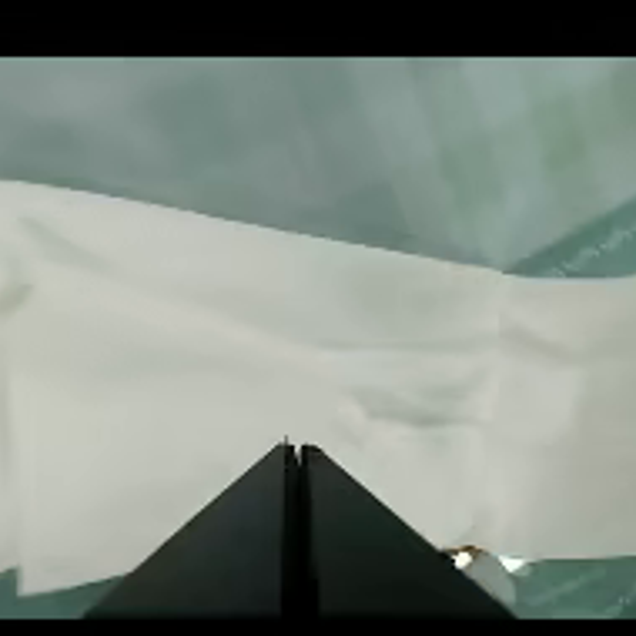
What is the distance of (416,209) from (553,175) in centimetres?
11.1

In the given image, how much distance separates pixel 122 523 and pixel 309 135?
0.730 feet

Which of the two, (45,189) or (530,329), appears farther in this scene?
(530,329)

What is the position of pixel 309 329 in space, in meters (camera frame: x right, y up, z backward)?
(-0.005, -0.006, -0.439)

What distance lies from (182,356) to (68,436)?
67mm

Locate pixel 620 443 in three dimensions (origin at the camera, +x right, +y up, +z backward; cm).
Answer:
(21.2, -8.8, -56.1)

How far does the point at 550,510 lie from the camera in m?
0.530

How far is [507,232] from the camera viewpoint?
0.504m

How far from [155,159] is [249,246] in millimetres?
64

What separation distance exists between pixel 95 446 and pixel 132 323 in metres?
0.062

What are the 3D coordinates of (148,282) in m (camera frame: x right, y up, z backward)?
(-0.082, 0.017, -0.392)

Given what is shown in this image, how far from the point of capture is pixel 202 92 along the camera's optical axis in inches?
15.75

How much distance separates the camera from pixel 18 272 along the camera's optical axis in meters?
0.362

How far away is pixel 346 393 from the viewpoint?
1.481 ft

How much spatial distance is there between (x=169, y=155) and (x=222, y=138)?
30 millimetres

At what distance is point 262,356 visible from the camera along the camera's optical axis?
42.5 cm

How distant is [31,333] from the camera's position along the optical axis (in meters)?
0.367

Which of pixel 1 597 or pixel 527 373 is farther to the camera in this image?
pixel 527 373

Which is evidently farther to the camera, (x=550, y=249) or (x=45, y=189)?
(x=550, y=249)

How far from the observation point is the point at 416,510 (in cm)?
47.7

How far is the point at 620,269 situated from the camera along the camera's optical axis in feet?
1.828
